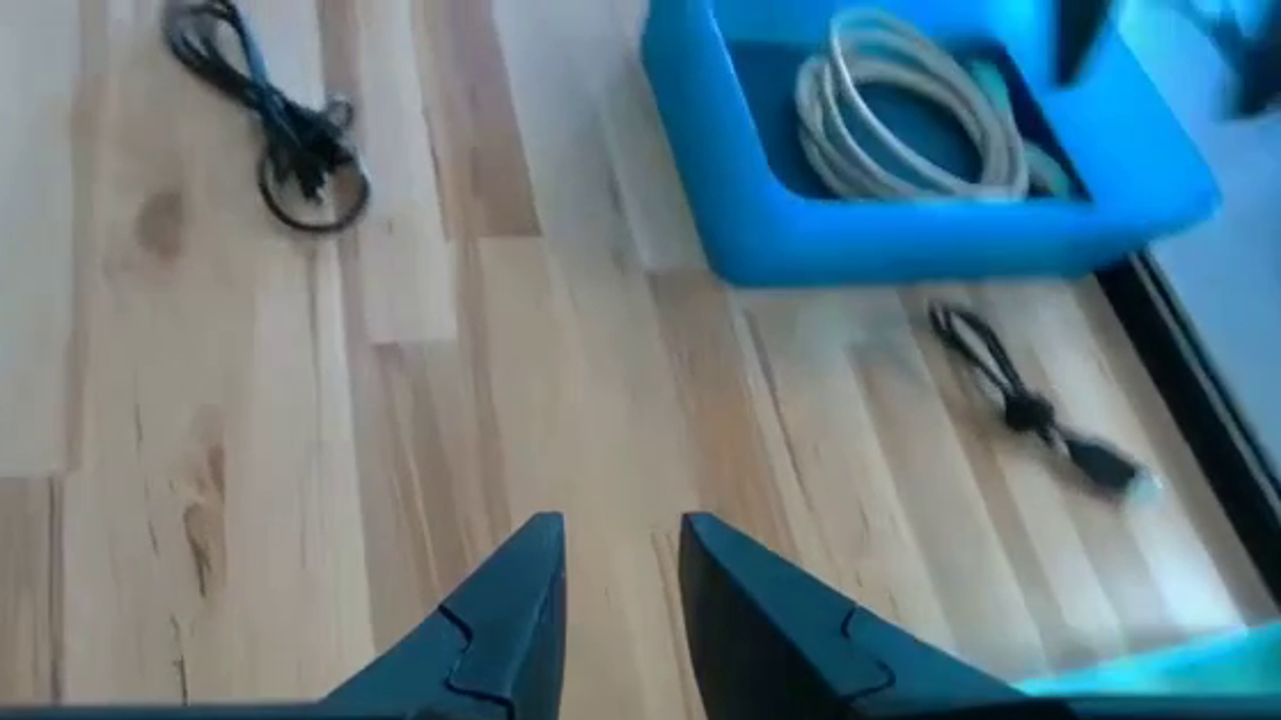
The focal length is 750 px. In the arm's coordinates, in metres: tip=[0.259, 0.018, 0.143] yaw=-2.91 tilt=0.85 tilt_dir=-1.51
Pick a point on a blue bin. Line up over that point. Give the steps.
Blue bin: pixel (892, 237)
Going straight down, the gripper lands at: (498, 682)
Error right in the image ≈ 0.156 m
Error up in the image ≈ 0.179 m
Image right, in the arm's axes = (cos(yaw), sin(yaw)) = (cos(-2.91), sin(-2.91)) = (-0.973, -0.230)
Image up, in the arm's axes = (-sin(yaw), cos(yaw)) = (0.230, -0.973)
Move = error right × image right + error up × image up = 0.156 × (-0.973, -0.230) + 0.179 × (0.230, -0.973) = (-0.111, -0.210) m
Target = tip + move = (0.259, 0.018) + (-0.111, -0.210) = (0.148, -0.192) m
Distance to move = √((-0.111)² + (-0.210)²) = 0.238 m
Already lined up (within 0.02 m)? 0.238 ≥ 0.02, so no
